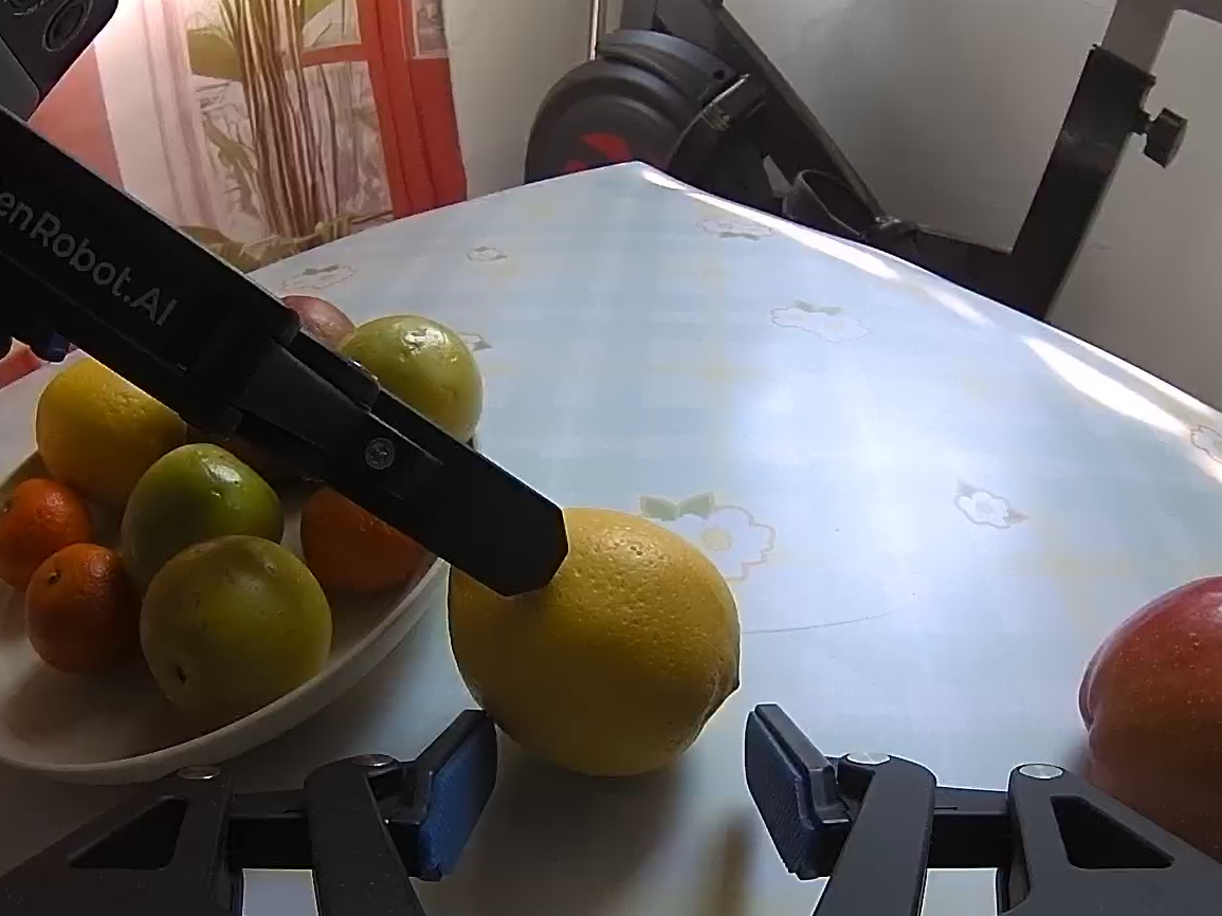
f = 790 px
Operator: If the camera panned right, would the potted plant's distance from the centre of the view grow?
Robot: yes
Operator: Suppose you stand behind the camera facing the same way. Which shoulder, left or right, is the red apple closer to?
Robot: right
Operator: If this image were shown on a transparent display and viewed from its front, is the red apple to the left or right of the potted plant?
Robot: right
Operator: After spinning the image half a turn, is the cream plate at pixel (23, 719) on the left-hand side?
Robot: no
